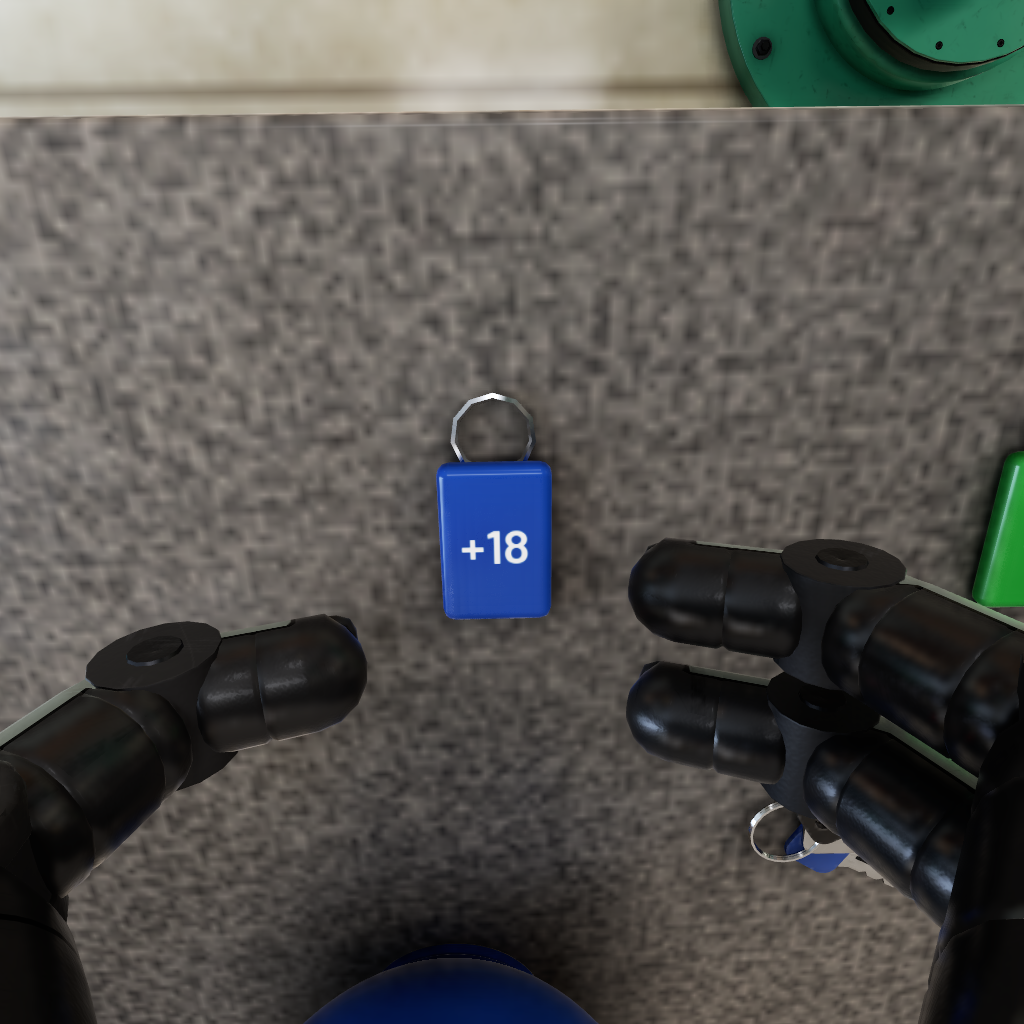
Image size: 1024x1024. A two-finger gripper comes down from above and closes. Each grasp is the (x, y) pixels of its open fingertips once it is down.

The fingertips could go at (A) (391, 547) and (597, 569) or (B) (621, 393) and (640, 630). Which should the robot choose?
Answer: A

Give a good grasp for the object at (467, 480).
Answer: [[402, 537], [586, 535]]

